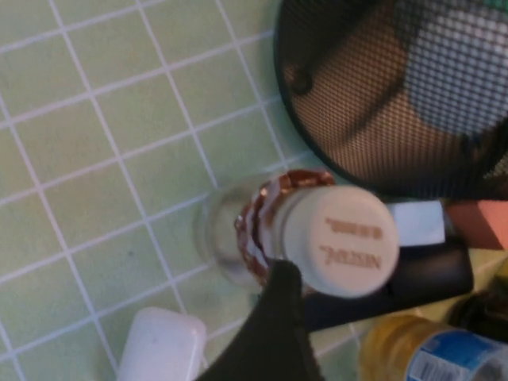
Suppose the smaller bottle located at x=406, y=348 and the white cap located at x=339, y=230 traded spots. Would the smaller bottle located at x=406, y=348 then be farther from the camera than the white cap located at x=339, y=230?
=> no
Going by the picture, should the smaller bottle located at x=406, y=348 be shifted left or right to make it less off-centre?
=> left
